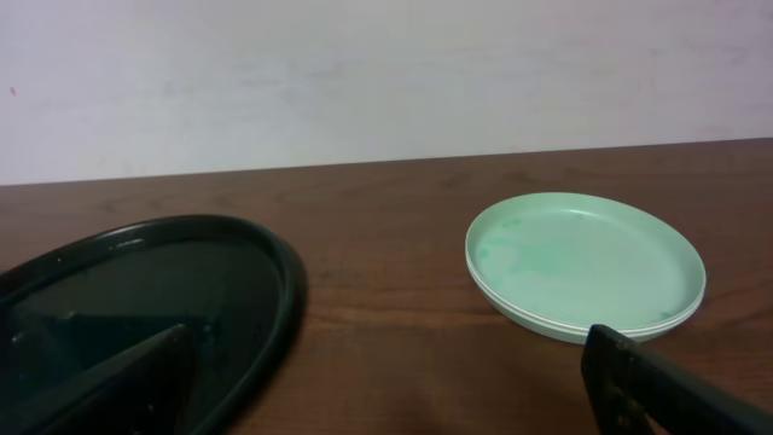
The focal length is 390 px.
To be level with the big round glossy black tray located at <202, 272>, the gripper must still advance 28.8 cm.
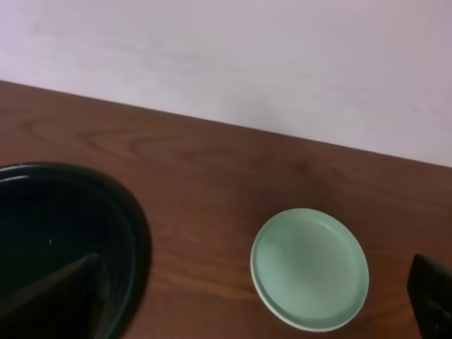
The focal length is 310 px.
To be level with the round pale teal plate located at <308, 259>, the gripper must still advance 31.8 cm.
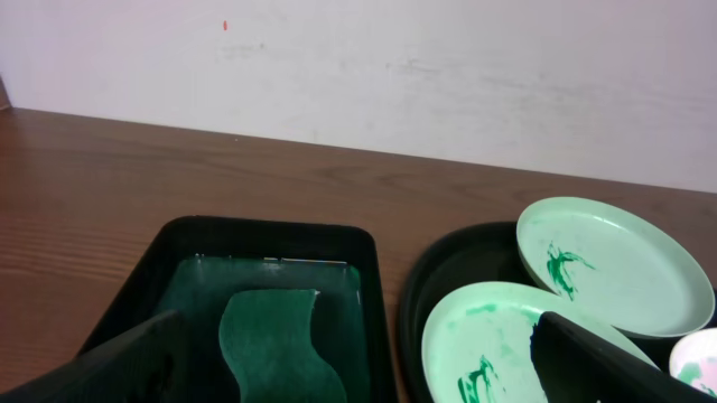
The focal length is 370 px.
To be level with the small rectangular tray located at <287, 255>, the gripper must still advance 22.9 cm.
